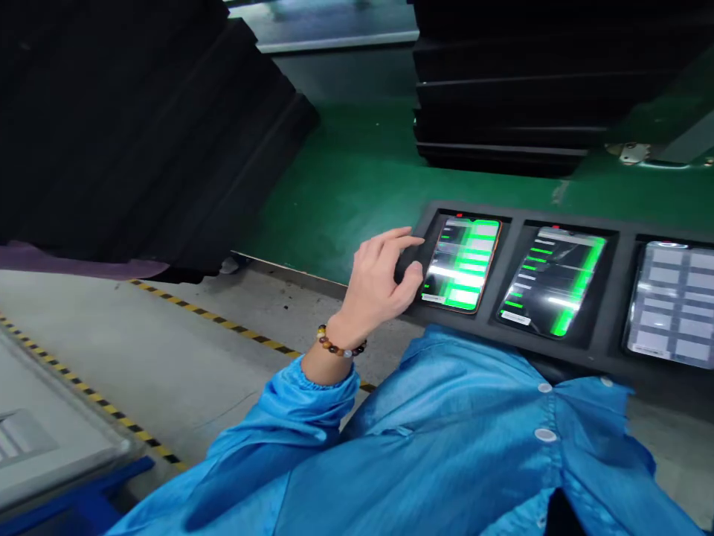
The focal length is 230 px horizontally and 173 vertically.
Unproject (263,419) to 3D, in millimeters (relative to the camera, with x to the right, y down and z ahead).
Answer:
(-104, 232, 299)

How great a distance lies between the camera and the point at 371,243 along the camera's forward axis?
27.6 centimetres

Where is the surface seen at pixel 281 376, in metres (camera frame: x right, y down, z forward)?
(-0.092, 0.182, 0.323)

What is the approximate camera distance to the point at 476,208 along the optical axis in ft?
0.98

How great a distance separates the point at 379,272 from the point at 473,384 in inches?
11.42

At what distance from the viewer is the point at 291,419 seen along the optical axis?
0.949 ft

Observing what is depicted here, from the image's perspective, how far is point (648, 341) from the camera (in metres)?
0.18

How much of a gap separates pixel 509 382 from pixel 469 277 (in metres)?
0.24

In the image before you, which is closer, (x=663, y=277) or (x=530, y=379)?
(x=663, y=277)

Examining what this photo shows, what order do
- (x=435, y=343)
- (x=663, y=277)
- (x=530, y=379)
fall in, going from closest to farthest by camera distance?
(x=663, y=277) < (x=530, y=379) < (x=435, y=343)

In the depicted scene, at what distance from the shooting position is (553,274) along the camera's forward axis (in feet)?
0.77

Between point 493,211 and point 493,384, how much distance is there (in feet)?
1.13

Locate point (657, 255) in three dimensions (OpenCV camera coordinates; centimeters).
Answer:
(33.2, -1.8, 19.1)

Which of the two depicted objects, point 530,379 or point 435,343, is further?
point 435,343

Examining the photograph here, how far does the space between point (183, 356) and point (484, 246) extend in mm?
2100

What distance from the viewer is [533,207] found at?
0.28 m

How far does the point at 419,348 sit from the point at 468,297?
25.7 cm

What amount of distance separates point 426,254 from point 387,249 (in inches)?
3.58

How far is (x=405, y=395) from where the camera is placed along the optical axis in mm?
383

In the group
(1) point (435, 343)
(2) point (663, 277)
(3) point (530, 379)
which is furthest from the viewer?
(1) point (435, 343)

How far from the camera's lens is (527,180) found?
306mm

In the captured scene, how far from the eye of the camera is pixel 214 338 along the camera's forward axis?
1642 millimetres
